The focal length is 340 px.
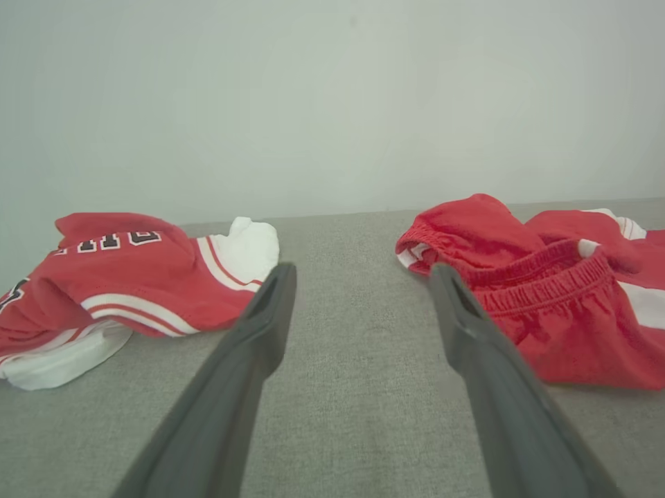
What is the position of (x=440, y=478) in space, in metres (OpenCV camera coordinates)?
(0.059, 0.126, 0.171)

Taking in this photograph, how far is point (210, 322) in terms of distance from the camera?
0.258 metres

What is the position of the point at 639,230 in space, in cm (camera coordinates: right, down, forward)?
(25.7, -1.6, 25.8)

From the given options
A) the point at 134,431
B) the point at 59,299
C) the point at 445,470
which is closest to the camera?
the point at 445,470

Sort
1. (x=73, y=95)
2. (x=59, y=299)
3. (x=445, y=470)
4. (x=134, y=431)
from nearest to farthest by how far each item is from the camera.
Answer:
(x=445, y=470) < (x=134, y=431) < (x=59, y=299) < (x=73, y=95)

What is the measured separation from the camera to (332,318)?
0.895 feet

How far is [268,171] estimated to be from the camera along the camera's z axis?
62.2 cm

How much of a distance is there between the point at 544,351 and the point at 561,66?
59.9 cm

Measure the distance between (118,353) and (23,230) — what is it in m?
0.585

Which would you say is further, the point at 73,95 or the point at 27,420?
the point at 73,95

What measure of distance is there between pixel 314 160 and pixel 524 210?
359 millimetres

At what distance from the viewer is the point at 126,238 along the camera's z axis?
0.292m

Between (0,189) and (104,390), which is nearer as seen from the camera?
(104,390)

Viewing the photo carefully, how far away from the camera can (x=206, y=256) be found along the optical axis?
0.348m

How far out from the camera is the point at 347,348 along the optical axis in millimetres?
245

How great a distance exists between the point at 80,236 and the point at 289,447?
253 millimetres

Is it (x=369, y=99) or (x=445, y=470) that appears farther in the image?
(x=369, y=99)

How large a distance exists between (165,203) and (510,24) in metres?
0.675

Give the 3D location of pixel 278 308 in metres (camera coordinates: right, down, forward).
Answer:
(-0.014, 0.016, 0.089)

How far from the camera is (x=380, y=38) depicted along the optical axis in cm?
53.7

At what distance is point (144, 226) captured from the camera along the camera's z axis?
1.030 feet

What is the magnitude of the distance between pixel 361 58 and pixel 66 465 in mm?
602

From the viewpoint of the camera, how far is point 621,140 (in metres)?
0.625
